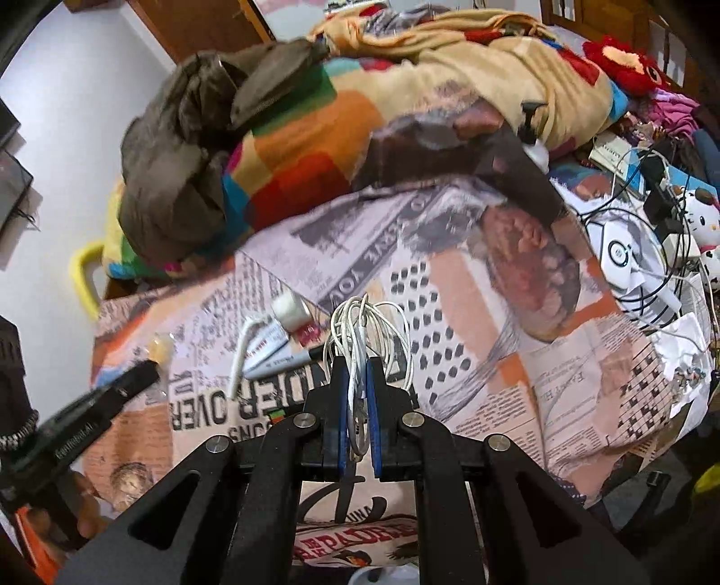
What's the depth of the surface at x=457, y=319 in this frame?
a: 11 centimeters b: 24 centimeters c: 50 centimeters
b

Is the surface at x=142, y=212 less than 10 centimeters away from where the picture was taken?
a: Yes b: No
b

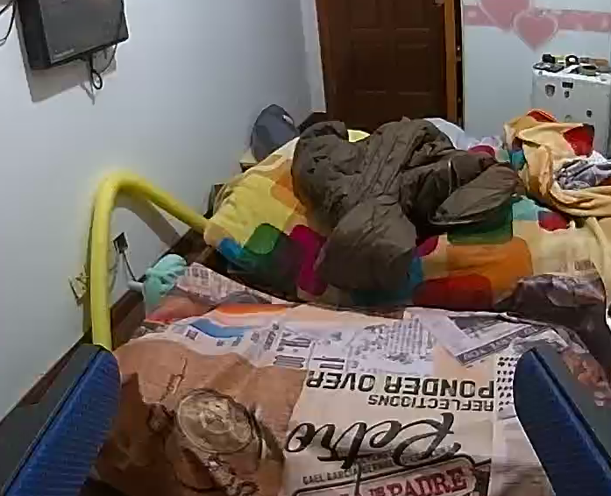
What's the depth of the surface at x=110, y=176 in this frame?
a: 41 centimeters b: 86 centimeters c: 178 centimeters d: 20 centimeters
c

Is the surface at x=343, y=104 less than 200 centimeters away from where the picture was taken?
a: No b: Yes
a

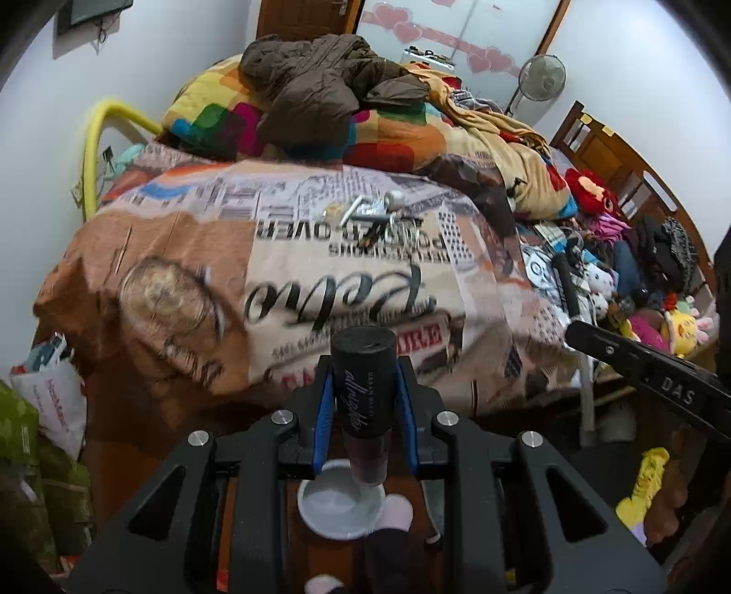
What's the depth of the surface at x=191, y=163 in this frame?
a: 31 centimeters b: 57 centimeters
b

Is the surface at x=562, y=229 less than 170 centimeters away from where the picture was taken?
a: No b: Yes
b

